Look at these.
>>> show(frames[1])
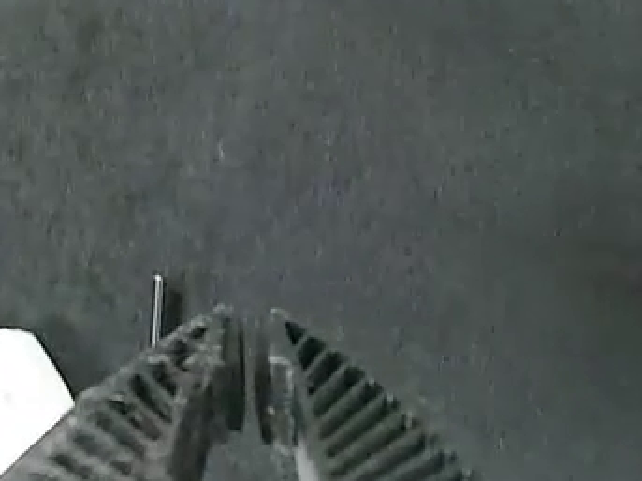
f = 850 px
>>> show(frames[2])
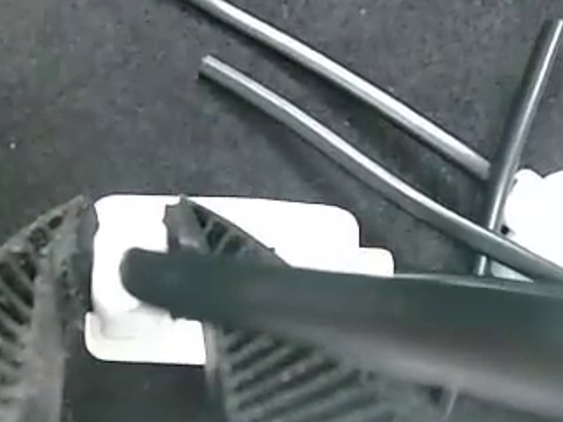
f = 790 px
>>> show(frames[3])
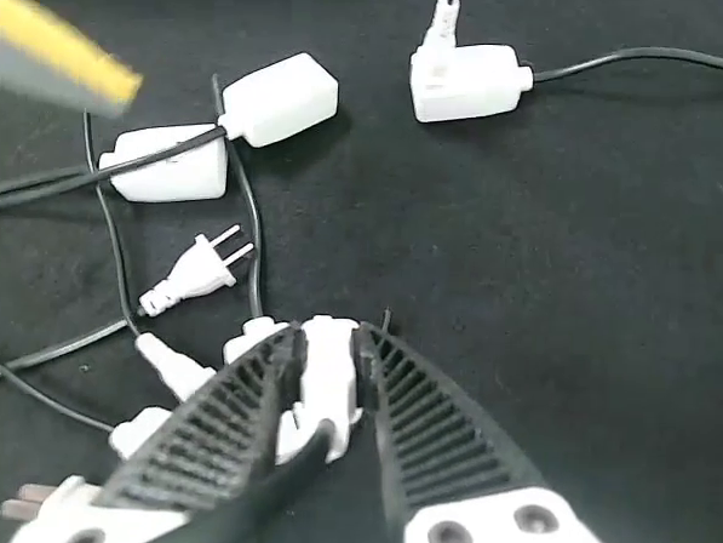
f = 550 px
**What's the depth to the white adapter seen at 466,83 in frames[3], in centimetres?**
25.7 centimeters

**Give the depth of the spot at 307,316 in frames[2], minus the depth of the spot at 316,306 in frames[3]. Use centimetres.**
-13.5 centimeters

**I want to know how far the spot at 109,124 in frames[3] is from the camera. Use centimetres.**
28.7 centimeters

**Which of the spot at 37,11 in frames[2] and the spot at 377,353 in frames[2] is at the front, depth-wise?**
The spot at 377,353 in frames[2]

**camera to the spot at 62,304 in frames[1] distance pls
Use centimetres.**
23.1 centimeters

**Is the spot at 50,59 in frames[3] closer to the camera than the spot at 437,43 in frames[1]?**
Yes

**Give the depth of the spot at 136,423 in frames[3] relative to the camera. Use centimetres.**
20.2 centimeters

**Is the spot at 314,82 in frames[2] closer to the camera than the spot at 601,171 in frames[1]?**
Yes

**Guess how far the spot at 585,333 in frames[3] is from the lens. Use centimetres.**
22.2 centimeters

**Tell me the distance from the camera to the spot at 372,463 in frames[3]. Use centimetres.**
20.8 centimeters

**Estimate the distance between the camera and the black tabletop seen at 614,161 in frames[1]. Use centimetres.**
23.3 centimeters

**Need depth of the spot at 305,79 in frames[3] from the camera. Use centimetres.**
26.1 centimeters

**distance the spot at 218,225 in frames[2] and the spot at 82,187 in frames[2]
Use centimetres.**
4.6 centimeters

